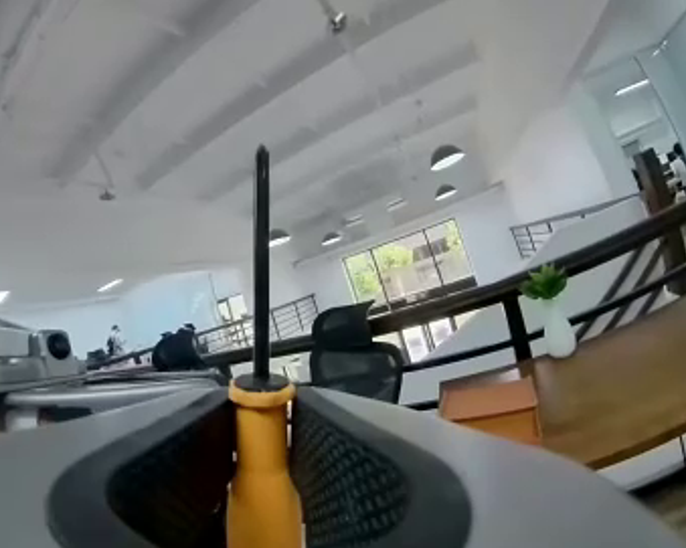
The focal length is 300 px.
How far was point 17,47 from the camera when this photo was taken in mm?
1040

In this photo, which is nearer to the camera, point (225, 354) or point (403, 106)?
point (225, 354)

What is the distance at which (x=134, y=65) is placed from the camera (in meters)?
2.156

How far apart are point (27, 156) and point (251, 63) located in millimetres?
3101

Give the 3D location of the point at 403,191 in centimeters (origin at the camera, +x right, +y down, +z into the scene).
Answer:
(148.2, -194.2, 725.6)

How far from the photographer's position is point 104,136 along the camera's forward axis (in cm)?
263.8

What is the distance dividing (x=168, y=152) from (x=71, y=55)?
7.798 ft

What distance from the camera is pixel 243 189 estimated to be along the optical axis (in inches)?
233.39

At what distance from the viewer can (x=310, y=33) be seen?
2.895m

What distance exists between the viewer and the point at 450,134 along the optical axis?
6374 millimetres

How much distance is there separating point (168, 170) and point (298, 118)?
2275 mm

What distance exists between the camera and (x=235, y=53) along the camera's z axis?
107.96 inches

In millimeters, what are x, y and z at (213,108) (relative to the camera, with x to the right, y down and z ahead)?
(-1659, -2234, 3481)

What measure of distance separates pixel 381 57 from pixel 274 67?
60.31 inches

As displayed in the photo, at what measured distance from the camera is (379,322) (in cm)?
132.9

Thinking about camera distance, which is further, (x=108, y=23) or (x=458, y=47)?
(x=458, y=47)

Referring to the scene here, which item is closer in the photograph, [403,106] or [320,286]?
[403,106]

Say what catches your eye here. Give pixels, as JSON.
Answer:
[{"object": "screwdriver", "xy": [264, 488]}]
